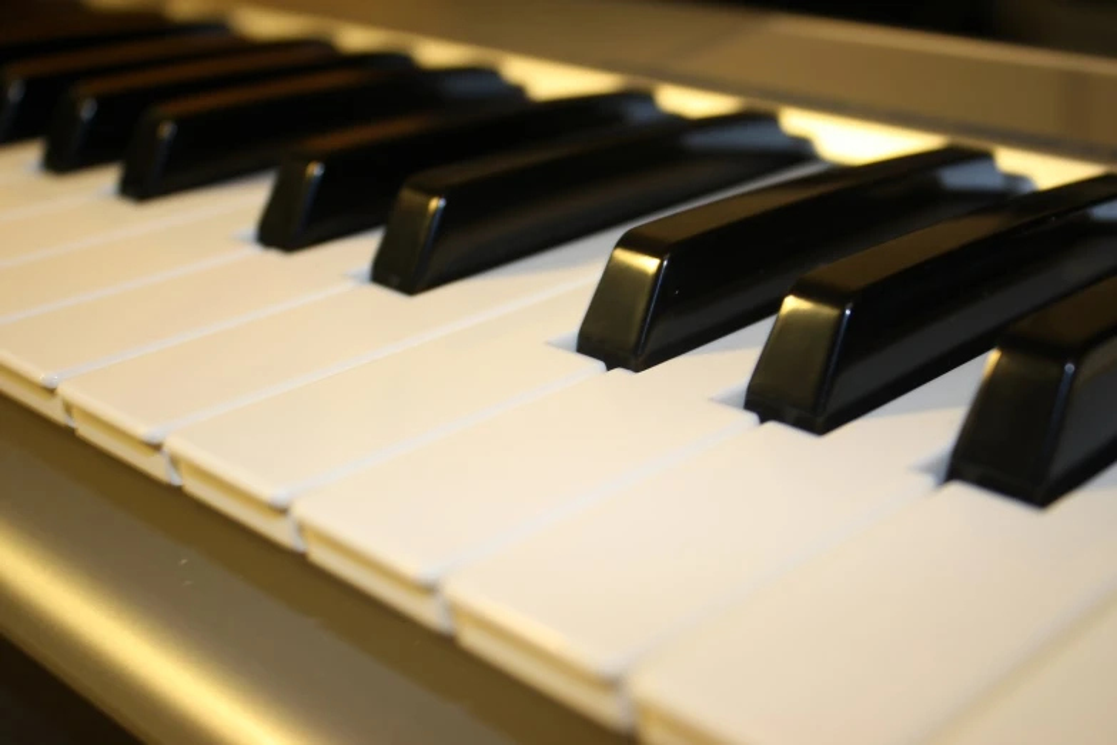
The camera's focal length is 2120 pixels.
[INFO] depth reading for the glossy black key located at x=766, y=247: 32.1cm
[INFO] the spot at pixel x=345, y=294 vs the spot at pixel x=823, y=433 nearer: the spot at pixel x=823, y=433
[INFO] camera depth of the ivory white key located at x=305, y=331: 32.5cm
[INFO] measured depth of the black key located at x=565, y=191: 36.3cm
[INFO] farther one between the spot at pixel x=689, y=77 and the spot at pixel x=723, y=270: the spot at pixel x=689, y=77
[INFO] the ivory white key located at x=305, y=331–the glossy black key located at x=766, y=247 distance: 7.1cm
